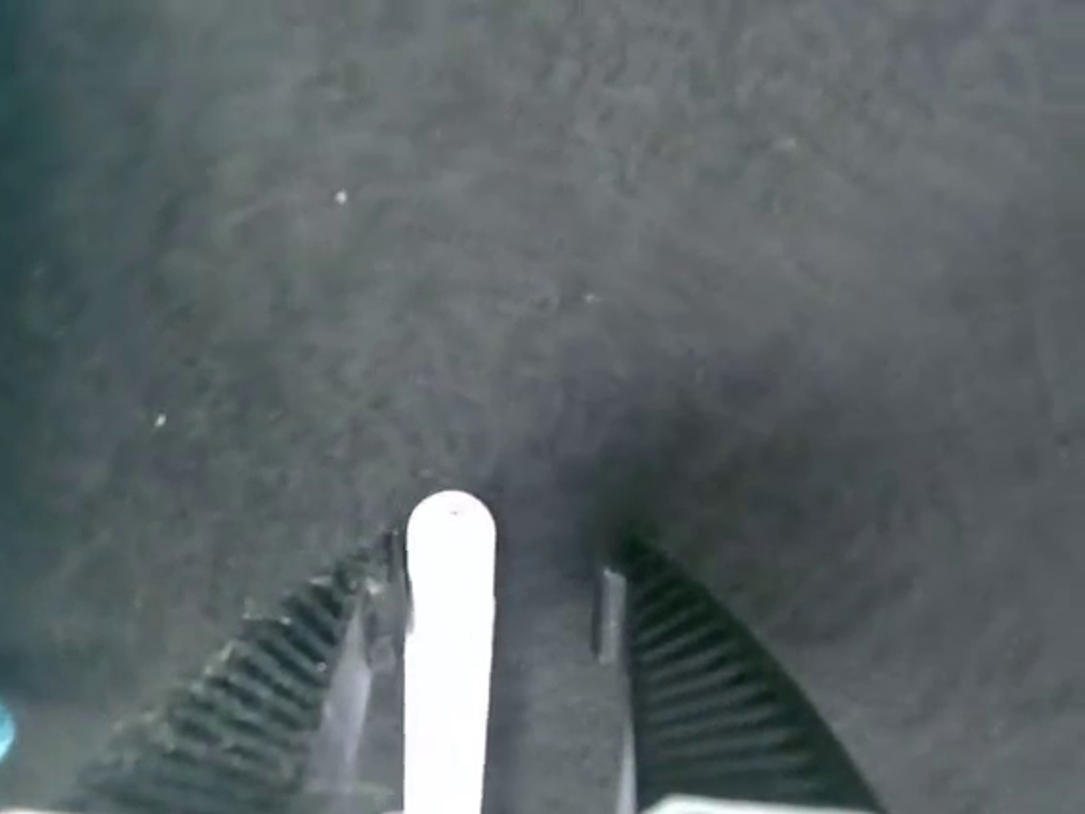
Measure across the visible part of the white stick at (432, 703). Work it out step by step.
True size ~ 1.5 cm
Edges: (403, 701), (487, 708)
Size in pixels = sqrt((487 - 403)**2 + (708 - 701)**2) = 84 px
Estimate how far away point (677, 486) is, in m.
0.122
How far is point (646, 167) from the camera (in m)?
0.102
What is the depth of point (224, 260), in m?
0.112
